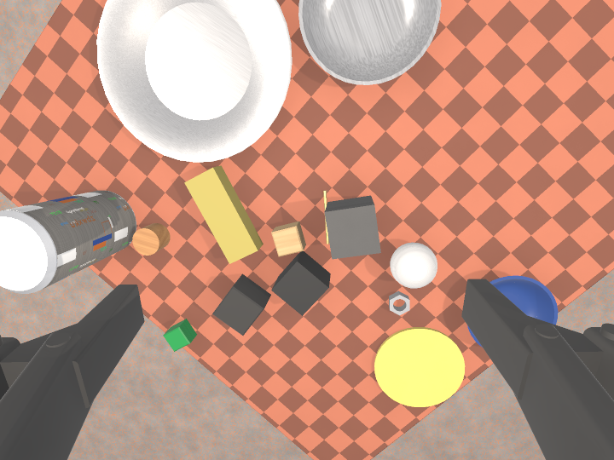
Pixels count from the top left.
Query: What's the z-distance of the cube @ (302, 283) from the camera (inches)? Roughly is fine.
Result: ~14 inches
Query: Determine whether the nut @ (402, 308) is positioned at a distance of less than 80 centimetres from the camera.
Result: yes
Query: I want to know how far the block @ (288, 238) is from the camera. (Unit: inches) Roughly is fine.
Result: ~14 inches
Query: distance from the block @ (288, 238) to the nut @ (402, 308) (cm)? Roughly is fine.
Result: ~14 centimetres
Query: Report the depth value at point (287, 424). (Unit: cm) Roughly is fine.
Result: ~44 centimetres
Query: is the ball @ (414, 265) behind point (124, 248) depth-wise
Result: no
